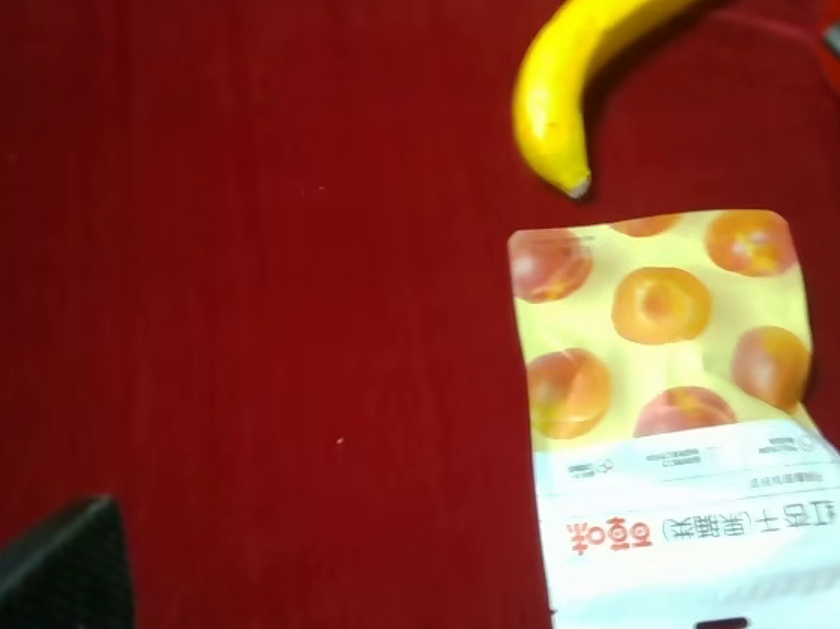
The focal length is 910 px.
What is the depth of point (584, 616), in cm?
37.6
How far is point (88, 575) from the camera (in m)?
0.110
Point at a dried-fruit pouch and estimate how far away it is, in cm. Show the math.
Pixel: (705, 528)
Edges: (534, 455), (811, 423)
Size in pixels = √((811 - 534)² + (455 - 423)²) = 279 px
Actual size ≈ 12.2 cm
Distance = focal length · actual size / size in pixels = 910 · 12.2 / 279 = 39.8 cm
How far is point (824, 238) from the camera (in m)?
0.457
